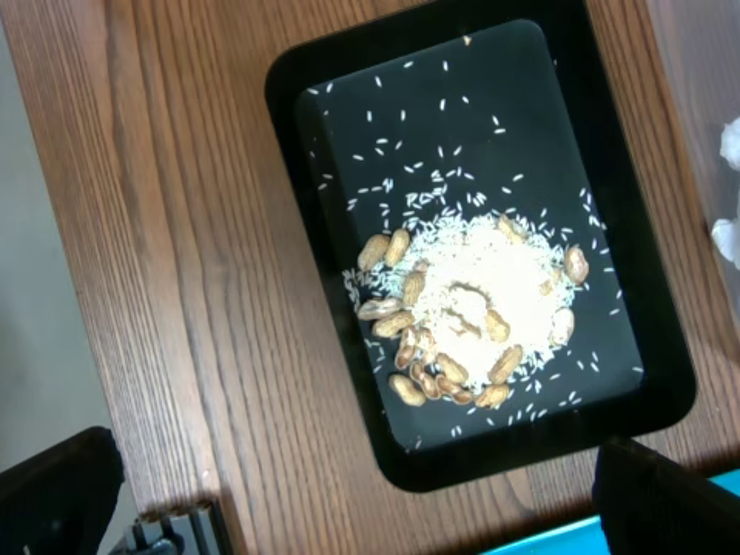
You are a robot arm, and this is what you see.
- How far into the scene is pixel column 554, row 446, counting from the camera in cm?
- 31.3 centimeters.
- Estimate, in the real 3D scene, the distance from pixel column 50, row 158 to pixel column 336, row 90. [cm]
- 20.3 centimeters.
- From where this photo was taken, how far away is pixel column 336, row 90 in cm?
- 32.5 centimeters.
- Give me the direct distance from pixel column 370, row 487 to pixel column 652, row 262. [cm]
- 22.5 centimeters.
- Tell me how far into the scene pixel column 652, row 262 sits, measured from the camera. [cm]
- 29.2 centimeters.
